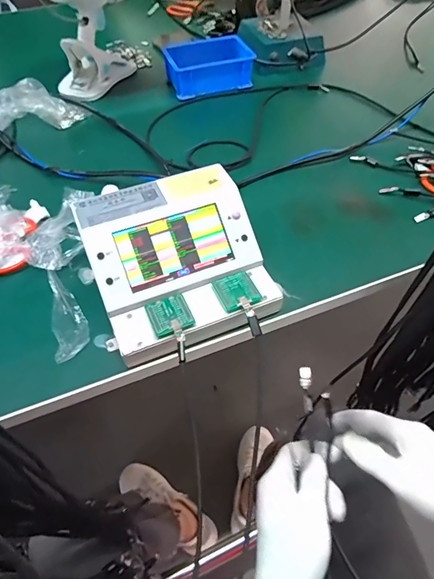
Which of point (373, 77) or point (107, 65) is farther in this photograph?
point (373, 77)

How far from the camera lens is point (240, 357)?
1.194 meters

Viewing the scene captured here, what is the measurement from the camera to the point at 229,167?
59.0cm

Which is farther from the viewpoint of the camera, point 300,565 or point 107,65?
point 107,65

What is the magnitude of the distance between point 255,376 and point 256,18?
0.873m

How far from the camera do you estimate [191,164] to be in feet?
1.922

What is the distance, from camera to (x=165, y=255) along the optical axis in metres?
0.414

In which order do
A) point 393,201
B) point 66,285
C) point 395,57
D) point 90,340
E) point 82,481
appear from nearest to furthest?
point 90,340
point 66,285
point 393,201
point 82,481
point 395,57

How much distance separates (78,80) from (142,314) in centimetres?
54.2

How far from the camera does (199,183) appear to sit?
436mm

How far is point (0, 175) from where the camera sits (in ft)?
1.937

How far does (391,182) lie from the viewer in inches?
22.66

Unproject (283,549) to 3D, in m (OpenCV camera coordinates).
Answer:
(0.052, 0.203, 0.319)

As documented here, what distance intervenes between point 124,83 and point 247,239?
1.632ft

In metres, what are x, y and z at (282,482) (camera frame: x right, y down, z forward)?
(0.058, 0.170, 0.360)

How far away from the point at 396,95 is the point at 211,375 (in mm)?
914

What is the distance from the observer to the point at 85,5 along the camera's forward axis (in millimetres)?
660

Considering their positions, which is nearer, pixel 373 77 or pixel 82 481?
pixel 82 481

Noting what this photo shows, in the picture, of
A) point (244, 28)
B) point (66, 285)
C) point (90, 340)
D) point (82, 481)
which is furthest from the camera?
point (82, 481)

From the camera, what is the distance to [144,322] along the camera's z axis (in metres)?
0.393

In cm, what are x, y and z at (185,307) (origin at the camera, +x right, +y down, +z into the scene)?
(-3.1, 1.8, 39.8)

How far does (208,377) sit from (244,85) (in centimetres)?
75.9

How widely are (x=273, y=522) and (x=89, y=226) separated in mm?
312
